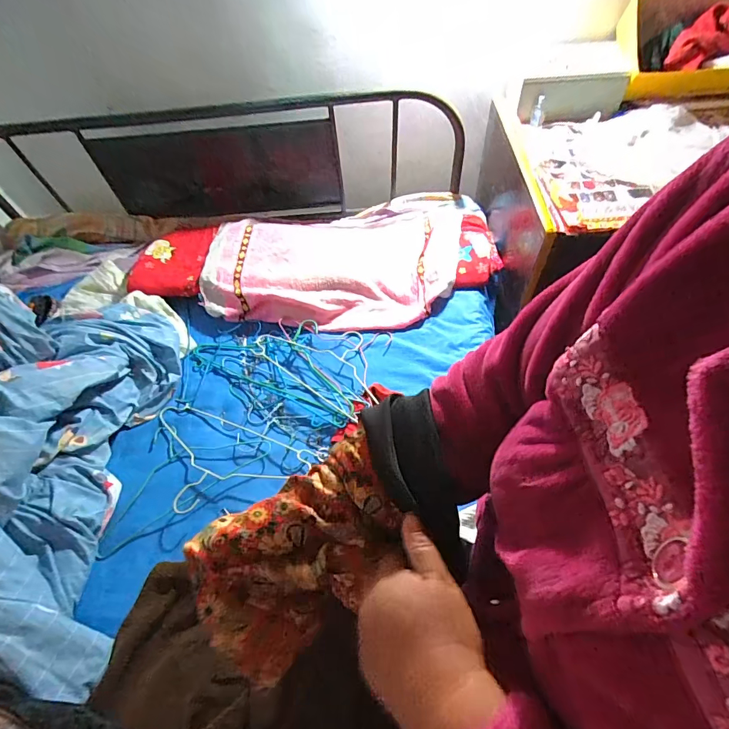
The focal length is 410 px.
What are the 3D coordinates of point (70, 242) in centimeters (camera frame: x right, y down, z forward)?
(-91.2, -37.8, 128.0)

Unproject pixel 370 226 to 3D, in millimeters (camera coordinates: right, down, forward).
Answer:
(16, -407, 1215)

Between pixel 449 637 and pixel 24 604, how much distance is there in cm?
72.9

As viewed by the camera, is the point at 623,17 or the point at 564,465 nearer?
the point at 564,465

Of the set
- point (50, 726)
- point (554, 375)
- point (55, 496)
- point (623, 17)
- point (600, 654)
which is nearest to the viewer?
point (600, 654)

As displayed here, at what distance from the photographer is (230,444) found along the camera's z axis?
912 millimetres

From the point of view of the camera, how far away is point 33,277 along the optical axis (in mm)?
1231

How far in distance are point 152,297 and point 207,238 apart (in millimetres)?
221

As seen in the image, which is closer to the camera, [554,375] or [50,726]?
[554,375]

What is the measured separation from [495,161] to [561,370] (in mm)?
1097

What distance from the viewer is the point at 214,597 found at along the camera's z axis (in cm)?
35.3

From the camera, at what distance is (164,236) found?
121.8 cm

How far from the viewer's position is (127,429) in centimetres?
94.6

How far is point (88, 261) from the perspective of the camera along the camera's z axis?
1225mm

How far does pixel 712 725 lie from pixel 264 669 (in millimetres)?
340

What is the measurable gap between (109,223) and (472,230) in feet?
3.552

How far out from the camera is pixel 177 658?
701mm

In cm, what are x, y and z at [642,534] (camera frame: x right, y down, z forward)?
(12.5, 7.7, 18.6)

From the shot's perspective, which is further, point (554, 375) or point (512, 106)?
point (512, 106)

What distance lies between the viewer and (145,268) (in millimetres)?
1100

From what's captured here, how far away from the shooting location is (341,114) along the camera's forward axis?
3.388ft

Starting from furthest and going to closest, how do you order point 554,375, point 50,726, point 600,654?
point 50,726 > point 554,375 > point 600,654

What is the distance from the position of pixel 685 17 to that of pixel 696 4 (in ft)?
0.137
